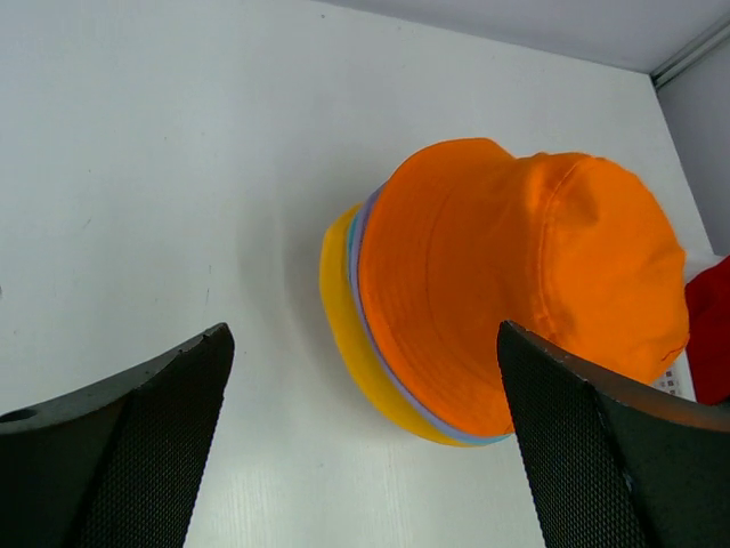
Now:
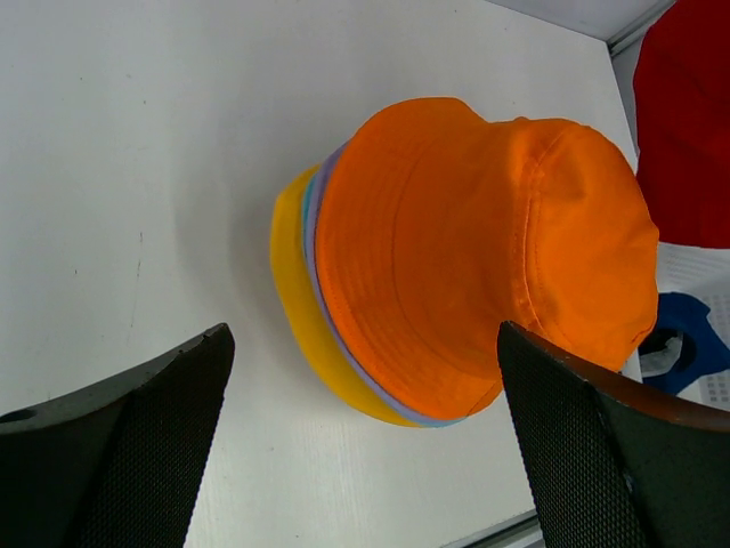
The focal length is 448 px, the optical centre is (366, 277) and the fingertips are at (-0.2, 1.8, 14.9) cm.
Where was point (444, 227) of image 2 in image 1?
[471, 252]
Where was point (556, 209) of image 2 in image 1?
[570, 232]
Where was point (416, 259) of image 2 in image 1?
[447, 282]
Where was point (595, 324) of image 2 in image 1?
[617, 339]
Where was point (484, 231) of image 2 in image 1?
[505, 254]
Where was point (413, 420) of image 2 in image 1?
[452, 437]
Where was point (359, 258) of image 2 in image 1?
[397, 283]
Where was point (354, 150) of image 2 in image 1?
[392, 188]
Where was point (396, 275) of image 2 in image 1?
[430, 297]
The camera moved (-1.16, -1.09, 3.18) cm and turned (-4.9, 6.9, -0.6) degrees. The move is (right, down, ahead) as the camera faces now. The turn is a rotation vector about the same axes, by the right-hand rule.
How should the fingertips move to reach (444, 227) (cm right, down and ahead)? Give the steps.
Match in image 1: (471, 252)
Lens distortion: small
Without the rotation = (471, 252) rotated by (4.9, -6.9, 0.6) degrees = (416, 215)
Parallax in x = 416 - 444 = -28 px
Pixels from centre = 416 - 366 = 50 px
Depth = (focal length * move right - pixels from centre * move ahead) / parallax = (448 * (-1.16) - 50 * 3.18) / (-28) = (-519.68 - 159) / (-28) = -678.68 / (-28) = 24.2 cm
Right of the camera = (x - centre x) * depth / focal length = (444 - 366) * 24.2 / 448 = 4.2 cm
Down from the camera = (y - centre y) * depth / focal length = (227 - 277) * 24.2 / 448 = -2.7 cm
Offset = (right, down, depth) - fingertips = (4.2, -2.7, 24.2) - (-0.2, 1.8, 14.9) = (4.4, -4.5, 9.3) cm
Between the fingers? no
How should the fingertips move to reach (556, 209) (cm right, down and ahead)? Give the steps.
Match in image 1: (570, 232)
Lens distortion: small
Without the rotation = (570, 232) rotated by (4.9, -6.9, 0.6) degrees = (511, 198)
Parallax in x = 511 - 556 = -45 px
Pixels from centre = 511 - 366 = 145 px
Depth = (focal length * move right - pixels from centre * move ahead) / parallax = (448 * (-1.16) - 145 * 3.18) / (-45) = (-519.68 - 461.1) / (-45) = -980.78 / (-45) = 21.8 cm
Right of the camera = (x - centre x) * depth / focal length = (556 - 366) * 21.8 / 448 = 9.2 cm
Down from the camera = (y - centre y) * depth / focal length = (209 - 277) * 21.8 / 448 = -3.3 cm
Offset = (right, down, depth) - fingertips = (9.2, -3.3, 21.8) - (-0.2, 1.8, 14.9) = (9.4, -5.1, 6.9) cm
Between the fingers? no
